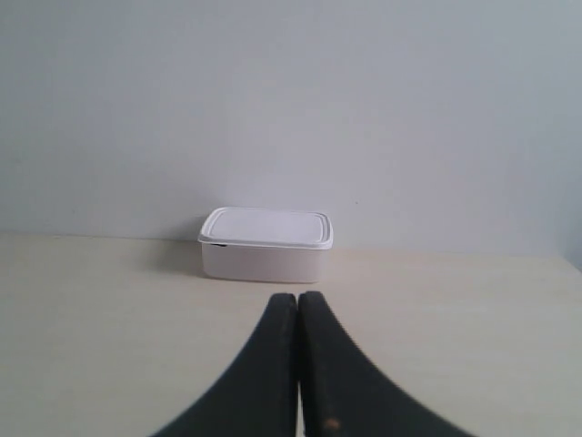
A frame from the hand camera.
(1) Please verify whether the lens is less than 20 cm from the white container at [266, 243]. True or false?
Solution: False
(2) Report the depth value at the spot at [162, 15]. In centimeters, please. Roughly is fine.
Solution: 63 cm
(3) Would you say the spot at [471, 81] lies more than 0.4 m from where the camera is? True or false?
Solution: True
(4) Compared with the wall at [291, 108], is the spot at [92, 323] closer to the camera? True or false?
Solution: True
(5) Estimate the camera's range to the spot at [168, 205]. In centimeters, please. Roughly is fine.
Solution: 73 cm
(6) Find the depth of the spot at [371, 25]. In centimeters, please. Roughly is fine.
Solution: 62 cm
